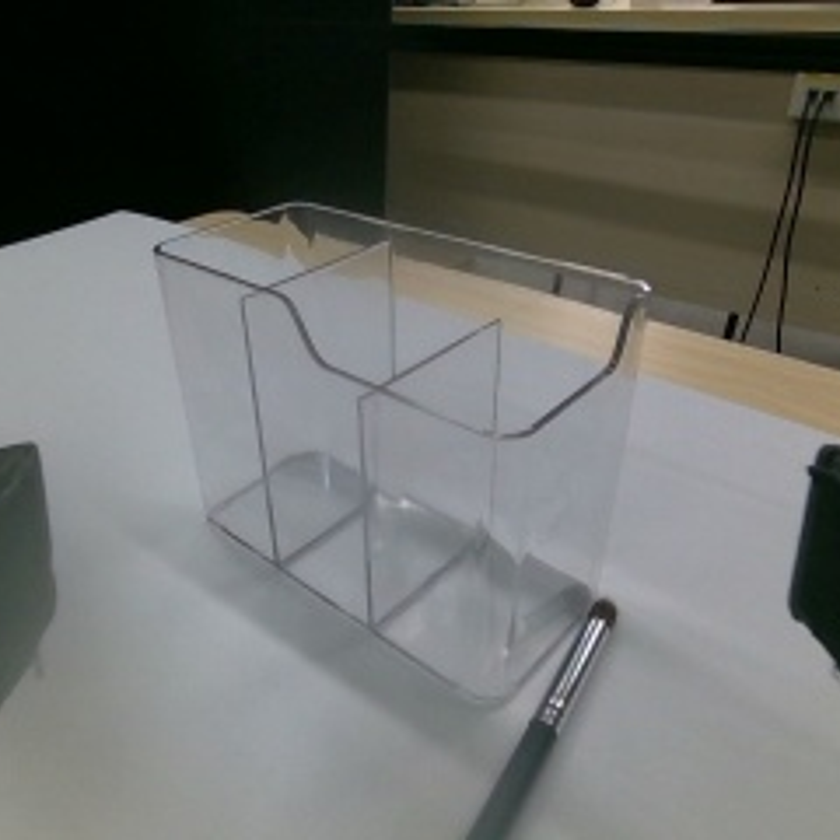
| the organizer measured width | 12.8 cm |
